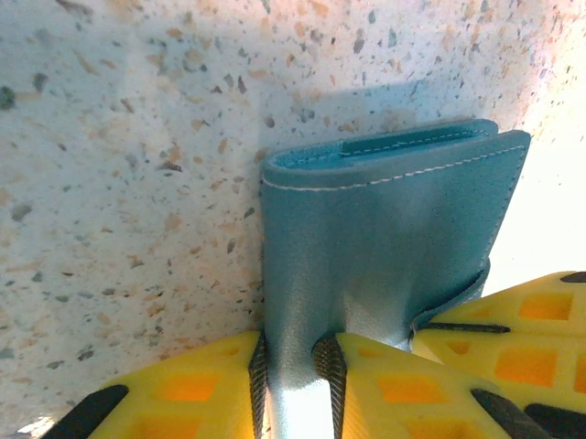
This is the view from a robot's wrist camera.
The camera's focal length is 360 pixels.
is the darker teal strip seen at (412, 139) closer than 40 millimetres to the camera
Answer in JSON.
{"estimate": false}
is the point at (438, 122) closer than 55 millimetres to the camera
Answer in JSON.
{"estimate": false}
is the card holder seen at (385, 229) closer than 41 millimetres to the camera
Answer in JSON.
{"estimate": false}
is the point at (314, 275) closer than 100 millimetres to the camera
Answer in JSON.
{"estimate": true}
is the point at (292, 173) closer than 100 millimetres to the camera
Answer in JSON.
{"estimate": true}
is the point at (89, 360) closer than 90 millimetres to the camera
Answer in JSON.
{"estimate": true}
